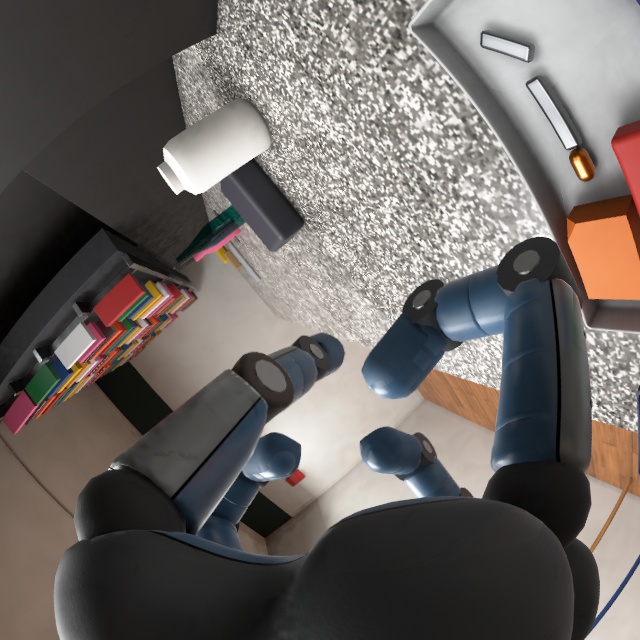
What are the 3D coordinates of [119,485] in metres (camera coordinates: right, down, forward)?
(-0.036, 0.030, 0.045)

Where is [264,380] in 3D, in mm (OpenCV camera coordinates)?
(-17, 18, 96)

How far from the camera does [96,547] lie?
32mm

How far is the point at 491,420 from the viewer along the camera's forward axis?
287.9 centimetres

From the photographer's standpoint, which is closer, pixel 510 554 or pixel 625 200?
pixel 510 554

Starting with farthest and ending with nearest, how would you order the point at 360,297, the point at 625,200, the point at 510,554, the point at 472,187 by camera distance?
the point at 360,297 → the point at 472,187 → the point at 625,200 → the point at 510,554

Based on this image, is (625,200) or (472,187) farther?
(472,187)

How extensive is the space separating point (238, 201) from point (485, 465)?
128.71 inches

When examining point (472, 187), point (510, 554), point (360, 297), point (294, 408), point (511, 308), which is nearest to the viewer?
point (510, 554)

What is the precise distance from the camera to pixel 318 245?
0.686m

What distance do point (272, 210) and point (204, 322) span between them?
3.194 m

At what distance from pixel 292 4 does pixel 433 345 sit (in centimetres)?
34.5

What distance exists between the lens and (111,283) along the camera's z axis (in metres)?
1.154

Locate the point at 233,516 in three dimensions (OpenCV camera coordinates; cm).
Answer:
(-4.4, 10.0, 13.9)

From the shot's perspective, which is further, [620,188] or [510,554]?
[620,188]

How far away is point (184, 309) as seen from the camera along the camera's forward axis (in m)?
3.183

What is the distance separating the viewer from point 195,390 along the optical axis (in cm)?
355.1

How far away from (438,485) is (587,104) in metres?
0.230

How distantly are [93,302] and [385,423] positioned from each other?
12.866ft

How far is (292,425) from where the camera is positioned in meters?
3.888

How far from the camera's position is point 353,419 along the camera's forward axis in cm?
410.4

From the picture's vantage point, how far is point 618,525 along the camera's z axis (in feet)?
4.120

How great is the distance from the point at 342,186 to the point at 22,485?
2543 mm
